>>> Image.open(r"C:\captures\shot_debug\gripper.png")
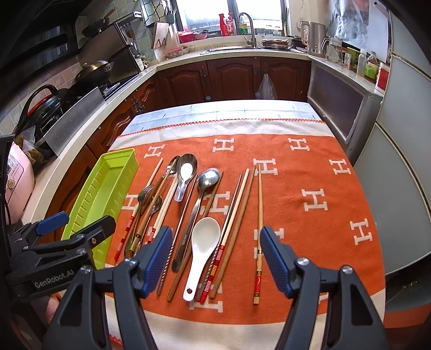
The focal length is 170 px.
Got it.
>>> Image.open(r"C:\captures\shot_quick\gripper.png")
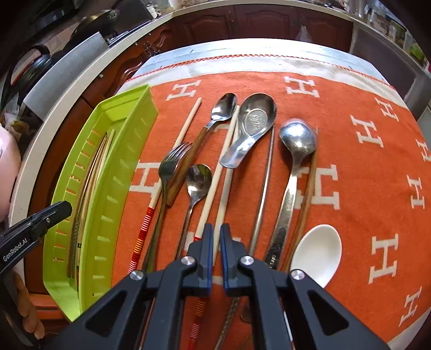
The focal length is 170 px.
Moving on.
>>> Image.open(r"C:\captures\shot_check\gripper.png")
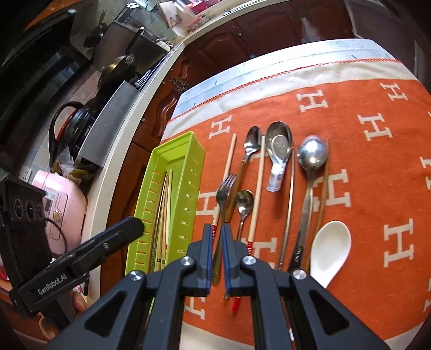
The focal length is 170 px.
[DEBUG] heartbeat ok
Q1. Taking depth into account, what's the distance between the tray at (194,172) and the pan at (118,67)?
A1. 73.5 cm

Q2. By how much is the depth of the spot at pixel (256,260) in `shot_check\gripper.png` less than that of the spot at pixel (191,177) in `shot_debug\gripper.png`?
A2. 23.4 cm

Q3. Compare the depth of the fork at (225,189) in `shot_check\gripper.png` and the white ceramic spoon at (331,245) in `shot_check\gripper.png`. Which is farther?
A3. the fork

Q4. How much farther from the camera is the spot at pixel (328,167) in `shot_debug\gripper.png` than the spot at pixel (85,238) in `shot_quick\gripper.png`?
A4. 18.3 cm

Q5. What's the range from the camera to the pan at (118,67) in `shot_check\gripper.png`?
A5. 52.6 cm

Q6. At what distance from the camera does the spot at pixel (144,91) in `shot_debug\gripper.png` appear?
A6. 79.2 cm

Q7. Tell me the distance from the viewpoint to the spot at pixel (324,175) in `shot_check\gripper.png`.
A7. 15.9 cm

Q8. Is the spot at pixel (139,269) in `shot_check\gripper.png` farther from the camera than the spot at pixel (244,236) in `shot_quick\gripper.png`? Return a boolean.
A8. true

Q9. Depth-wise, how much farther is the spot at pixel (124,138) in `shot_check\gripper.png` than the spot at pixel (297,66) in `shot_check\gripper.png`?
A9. 15.5 cm

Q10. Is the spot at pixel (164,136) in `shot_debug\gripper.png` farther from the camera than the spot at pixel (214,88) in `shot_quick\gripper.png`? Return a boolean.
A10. true

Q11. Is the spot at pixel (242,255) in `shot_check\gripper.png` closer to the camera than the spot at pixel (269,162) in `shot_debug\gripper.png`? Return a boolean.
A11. true

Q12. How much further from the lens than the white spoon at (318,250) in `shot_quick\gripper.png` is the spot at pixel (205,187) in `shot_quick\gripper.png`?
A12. 4.3 cm

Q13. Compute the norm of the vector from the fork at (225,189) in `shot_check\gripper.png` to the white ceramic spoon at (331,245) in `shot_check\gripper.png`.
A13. 14.7 cm

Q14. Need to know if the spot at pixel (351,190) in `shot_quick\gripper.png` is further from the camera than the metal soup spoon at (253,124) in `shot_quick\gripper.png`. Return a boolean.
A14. false

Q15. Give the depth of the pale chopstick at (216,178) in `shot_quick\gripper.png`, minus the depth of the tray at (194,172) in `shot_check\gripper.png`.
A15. -11.4 cm

